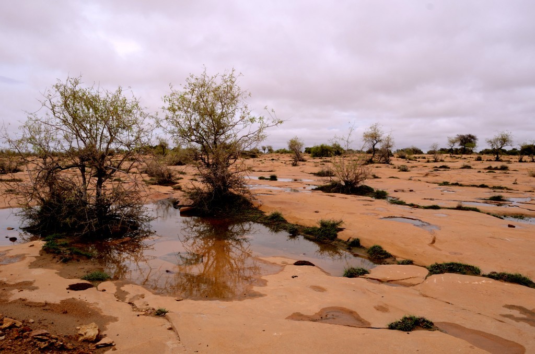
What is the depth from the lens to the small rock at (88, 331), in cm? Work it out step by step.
Opposite edges: (77, 332), (100, 332)
True span parallel to the image plane ≈ 28.8 cm
Span in the image = 100 - 77 = 23 px
Focal length ≈ 290 px
Depth = focal length * true span / span in the image = 290 * 28.8 / 23 = 363.1 cm
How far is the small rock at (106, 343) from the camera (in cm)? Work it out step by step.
Opposite edges: (95, 345), (114, 341)
True span parallel to the image plane ≈ 23.5 cm
Span in the image = sqrt((114 - 95)^2 + (345 - 341)^2) = 19 px
Depth = focal length * true span / span in the image = 290 * 23.5 / 19 = 358.7 cm
